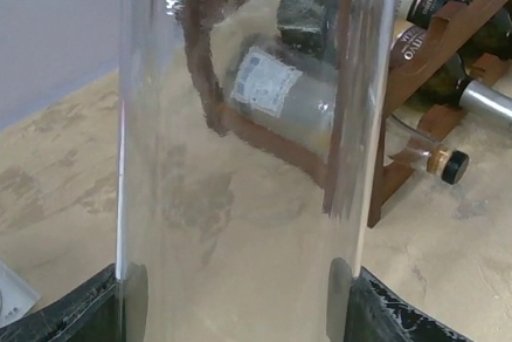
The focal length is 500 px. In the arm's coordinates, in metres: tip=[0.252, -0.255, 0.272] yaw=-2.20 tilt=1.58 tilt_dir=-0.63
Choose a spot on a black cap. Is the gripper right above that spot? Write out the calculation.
Black cap: at (457, 163)
Going straight down, the gripper lands at: (237, 273)
Offset right in the image ≈ 0.143 m
Offset up in the image ≈ 0.216 m
Image right, in the arm's axes = (cos(yaw), sin(yaw)) = (cos(-2.20), sin(-2.20)) = (-0.589, -0.808)
Image up, in the arm's axes = (-sin(yaw), cos(yaw)) = (0.808, -0.589)
Move = offset right × image right + offset up × image up = 0.143 × (-0.589, -0.808) + 0.216 × (0.808, -0.589) = (0.090, -0.243) m
Goal = tip + move = (0.252, -0.255) + (0.090, -0.243) = (0.342, -0.498) m
Length of the move = √(0.090² + (-0.243)²) = 0.259 m
Lined up (within 0.02 m)? 0.259 ≥ 0.02, so no
